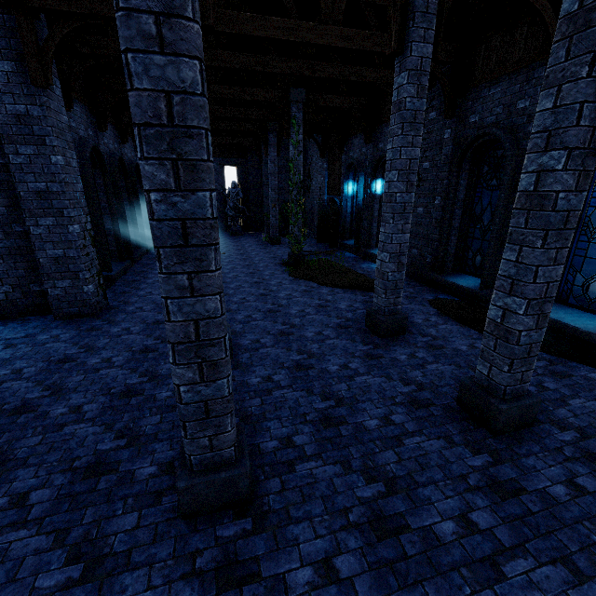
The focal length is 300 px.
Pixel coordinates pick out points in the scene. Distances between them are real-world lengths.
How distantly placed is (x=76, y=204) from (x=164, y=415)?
244 inches

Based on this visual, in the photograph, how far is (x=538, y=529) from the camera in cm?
296

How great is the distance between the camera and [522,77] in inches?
273

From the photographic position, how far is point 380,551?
2.77 meters

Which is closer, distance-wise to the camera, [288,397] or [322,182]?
[288,397]

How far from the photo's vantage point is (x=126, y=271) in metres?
12.4

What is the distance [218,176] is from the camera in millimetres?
24438

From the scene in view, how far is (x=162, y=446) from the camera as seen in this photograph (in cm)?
393

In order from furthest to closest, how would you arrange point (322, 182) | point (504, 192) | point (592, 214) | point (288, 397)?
point (322, 182)
point (504, 192)
point (592, 214)
point (288, 397)

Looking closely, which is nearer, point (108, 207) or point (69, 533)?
point (69, 533)

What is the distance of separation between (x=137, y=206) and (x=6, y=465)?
45.4 ft

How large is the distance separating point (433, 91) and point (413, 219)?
4032mm

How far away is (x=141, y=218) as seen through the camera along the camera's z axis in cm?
1518

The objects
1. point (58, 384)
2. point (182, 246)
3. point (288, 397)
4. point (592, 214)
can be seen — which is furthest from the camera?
point (592, 214)

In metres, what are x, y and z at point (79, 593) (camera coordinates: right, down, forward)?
(-1.82, 2.47, 2.49)

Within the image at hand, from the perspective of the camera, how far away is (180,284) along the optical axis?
7.80 feet

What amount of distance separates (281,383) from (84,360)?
406 cm

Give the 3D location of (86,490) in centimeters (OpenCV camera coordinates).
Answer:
(-238, 216, 335)

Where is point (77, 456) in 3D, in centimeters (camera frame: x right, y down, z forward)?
(-279, 201, 378)

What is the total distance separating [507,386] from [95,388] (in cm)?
638

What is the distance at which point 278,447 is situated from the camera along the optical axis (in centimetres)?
392

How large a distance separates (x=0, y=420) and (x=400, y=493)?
5.64 metres
